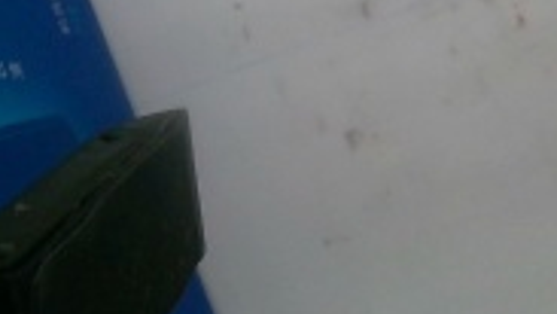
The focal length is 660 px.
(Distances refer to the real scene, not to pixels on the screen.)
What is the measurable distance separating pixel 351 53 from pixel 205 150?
72 millimetres

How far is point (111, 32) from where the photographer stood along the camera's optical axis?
0.282 meters

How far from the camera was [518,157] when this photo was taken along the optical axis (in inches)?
9.72

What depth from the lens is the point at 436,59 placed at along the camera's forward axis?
9.81 inches

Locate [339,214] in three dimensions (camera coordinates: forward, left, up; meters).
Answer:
(0.269, -0.025, -0.023)

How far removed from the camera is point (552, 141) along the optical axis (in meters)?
0.243

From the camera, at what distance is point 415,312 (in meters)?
0.268

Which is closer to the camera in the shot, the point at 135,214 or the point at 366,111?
the point at 135,214

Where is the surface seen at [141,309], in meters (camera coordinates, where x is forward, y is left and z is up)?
(0.087, 0.016, -0.018)

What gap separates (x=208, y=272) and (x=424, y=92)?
116 millimetres

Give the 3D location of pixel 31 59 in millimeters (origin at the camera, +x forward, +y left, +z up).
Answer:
(233, 78, 33)

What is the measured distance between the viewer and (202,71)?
0.275 meters

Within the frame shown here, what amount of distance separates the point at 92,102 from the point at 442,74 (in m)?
0.130

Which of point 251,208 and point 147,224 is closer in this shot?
point 147,224

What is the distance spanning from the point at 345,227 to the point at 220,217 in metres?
0.051

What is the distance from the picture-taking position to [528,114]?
0.243 meters

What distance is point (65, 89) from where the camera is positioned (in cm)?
24.5

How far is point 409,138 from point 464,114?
2.4 centimetres

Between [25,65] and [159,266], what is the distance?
0.159m

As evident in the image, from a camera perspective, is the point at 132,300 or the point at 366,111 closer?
the point at 132,300

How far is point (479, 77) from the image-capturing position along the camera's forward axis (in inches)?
9.68
